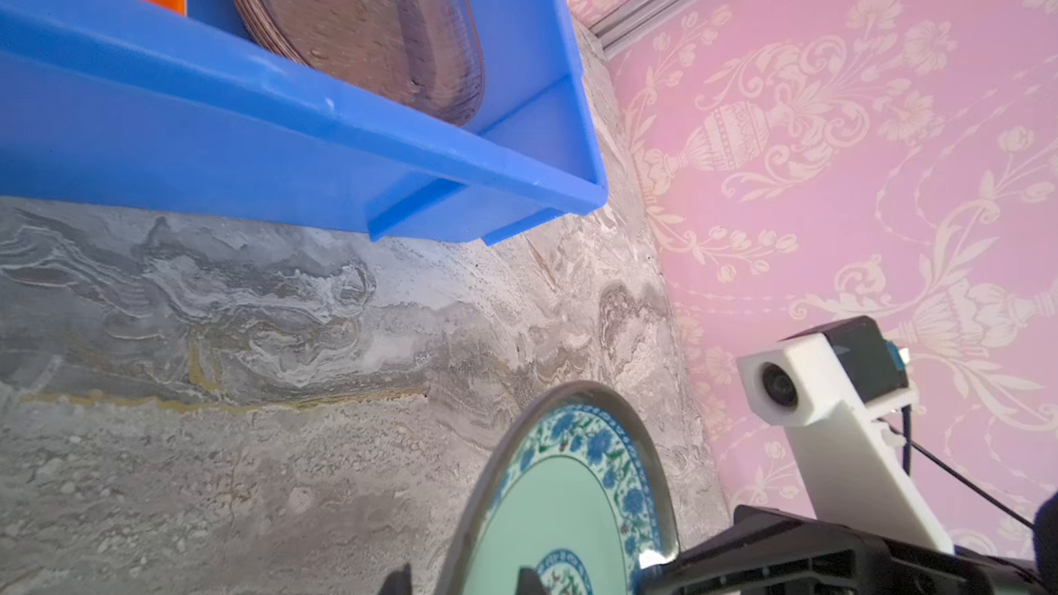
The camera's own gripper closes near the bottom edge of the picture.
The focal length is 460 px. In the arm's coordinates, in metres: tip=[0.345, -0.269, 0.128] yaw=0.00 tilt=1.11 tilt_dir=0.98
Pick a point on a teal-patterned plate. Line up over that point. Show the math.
Teal-patterned plate: at (602, 504)
Where the gripper would land: (233, 561)
Offset right in the picture: about 0.086 m
Offset up in the picture: about 0.018 m
Picture right, in the arm's axes = (cos(yaw), sin(yaw)) = (cos(0.00), sin(0.00)) = (1.000, 0.000)
Picture up, in the arm's axes = (-sin(yaw), cos(yaw)) = (0.000, 1.000)
Move = offset right * picture right + offset up * picture up = 0.086 * (1.000, 0.000) + 0.018 * (0.000, 1.000) = (0.086, 0.018) m
Goal = tip + move = (0.345, -0.269) + (0.086, 0.018) = (0.431, -0.251) m
Length of the move = sqrt(0.086^2 + 0.018^2) = 0.088 m
Lined up already (within 0.02 m)? 0.088 >= 0.02, so no
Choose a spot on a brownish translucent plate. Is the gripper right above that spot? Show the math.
Brownish translucent plate: at (354, 5)
Where the gripper would land: (233, 561)
Offset right in the picture: about 0.009 m
Offset up in the picture: about 0.257 m
Picture right, in the arm's axes = (cos(yaw), sin(yaw)) = (cos(0.00), sin(0.00)) = (1.000, 0.000)
Picture up, in the arm's axes = (-sin(yaw), cos(yaw)) = (0.000, 1.000)
Move = offset right * picture right + offset up * picture up = 0.009 * (1.000, 0.000) + 0.257 * (0.000, 1.000) = (0.009, 0.257) m
Goal = tip + move = (0.345, -0.269) + (0.009, 0.257) = (0.354, -0.012) m
Length of the move = sqrt(0.009^2 + 0.257^2) = 0.257 m
Lined up (within 0.02 m)? 0.257 >= 0.02, so no
